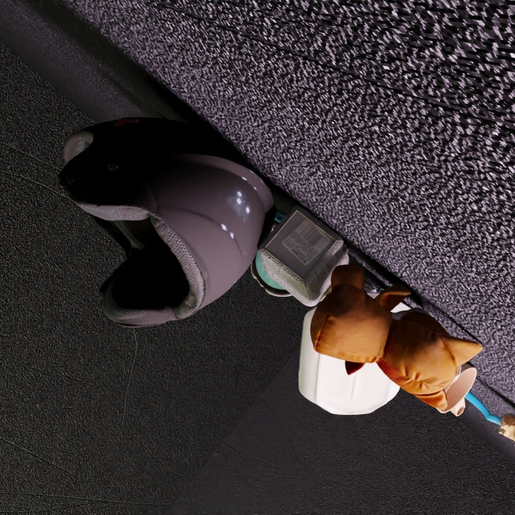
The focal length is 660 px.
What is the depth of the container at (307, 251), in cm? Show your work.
Edge pixels: (313, 215), (263, 285)
Actual size ≈ 11.0 cm
Apparent size = √((313 - 263)² + (285 - 215)²) = 86 px
Distance from the camera = focal length × actual size / apparent size = 660 × 11.0 / 86 = 84.4 cm
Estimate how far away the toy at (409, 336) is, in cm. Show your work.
Edge pixels: (310, 324), (464, 395)
Actual size ≈ 20.8 cm
Apparent size = √((464 - 310)² + (395 - 324)²) = 170 px
Distance from the camera = focal length × actual size / apparent size = 660 × 20.8 / 170 = 80.8 cm
